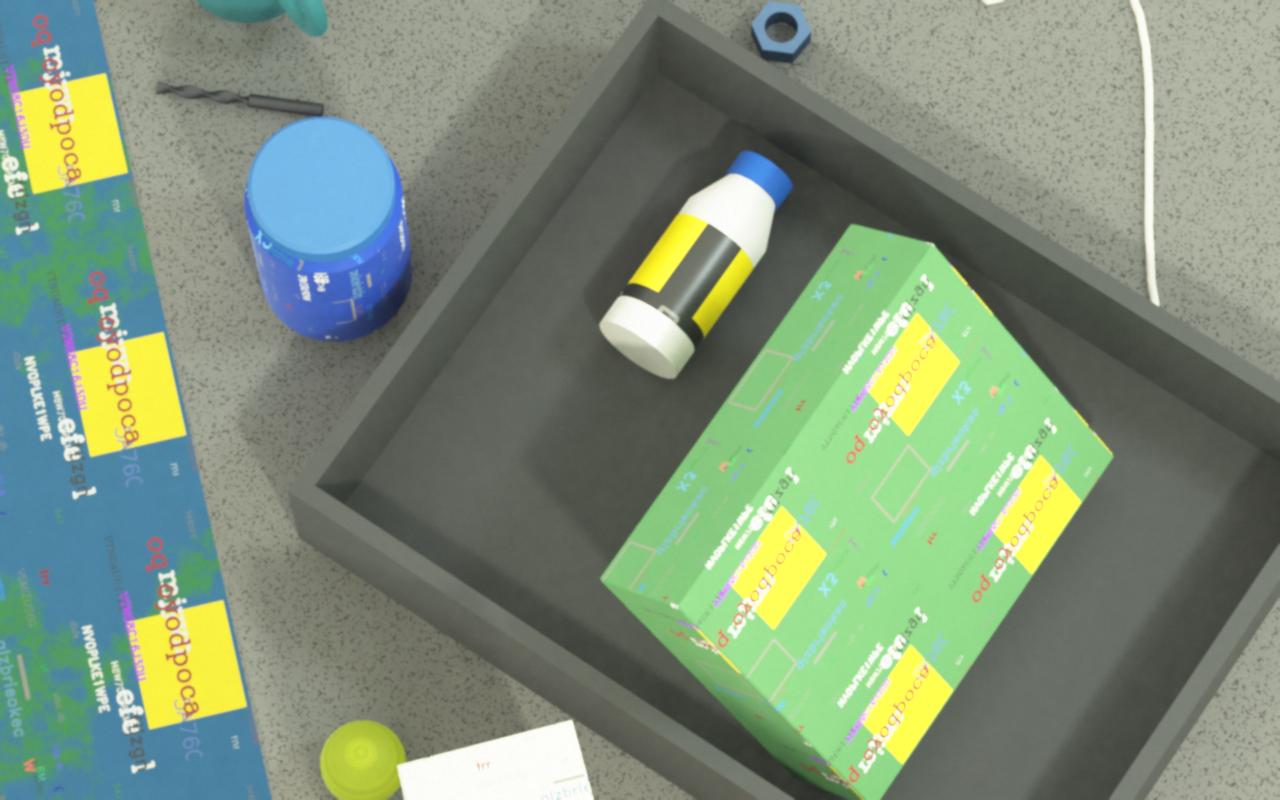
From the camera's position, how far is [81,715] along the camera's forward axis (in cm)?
332.1

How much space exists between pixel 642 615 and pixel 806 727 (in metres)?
0.090

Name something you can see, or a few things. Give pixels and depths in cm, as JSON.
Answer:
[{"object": "nut", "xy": [781, 16], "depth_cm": 247.0}, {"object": "box", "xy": [860, 514], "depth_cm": 227.1}]

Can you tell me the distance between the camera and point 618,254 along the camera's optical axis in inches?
95.92

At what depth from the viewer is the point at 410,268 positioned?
241.5 centimetres

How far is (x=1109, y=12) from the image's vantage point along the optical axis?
247.8 centimetres

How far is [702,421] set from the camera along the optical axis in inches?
94.85

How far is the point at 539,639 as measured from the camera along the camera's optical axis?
230.1 cm

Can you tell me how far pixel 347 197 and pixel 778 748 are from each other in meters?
0.321

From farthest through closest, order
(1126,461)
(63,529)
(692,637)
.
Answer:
(63,529) > (1126,461) > (692,637)

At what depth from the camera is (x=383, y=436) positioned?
7.838 feet

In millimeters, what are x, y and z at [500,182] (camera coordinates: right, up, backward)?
(-68, 105, -2452)

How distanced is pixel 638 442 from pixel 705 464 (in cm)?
14.5

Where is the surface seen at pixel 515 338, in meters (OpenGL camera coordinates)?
(-0.060, 0.029, -2.423)

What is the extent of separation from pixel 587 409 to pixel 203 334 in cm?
18.9

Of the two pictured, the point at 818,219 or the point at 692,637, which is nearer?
the point at 692,637

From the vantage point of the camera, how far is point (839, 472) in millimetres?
2258

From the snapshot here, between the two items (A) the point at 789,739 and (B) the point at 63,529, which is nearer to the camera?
(A) the point at 789,739
